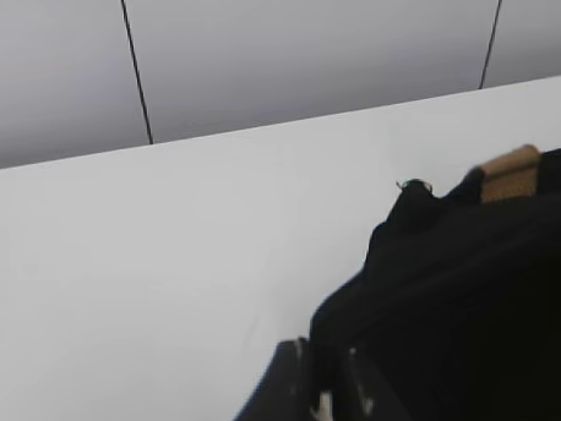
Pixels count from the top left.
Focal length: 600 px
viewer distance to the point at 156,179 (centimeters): 56.0
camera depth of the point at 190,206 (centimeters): 53.0
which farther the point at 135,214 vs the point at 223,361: point at 135,214
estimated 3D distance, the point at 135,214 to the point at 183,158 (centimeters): 8.2
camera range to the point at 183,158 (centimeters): 58.0
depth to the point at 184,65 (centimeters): 59.0
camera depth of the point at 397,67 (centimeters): 64.0
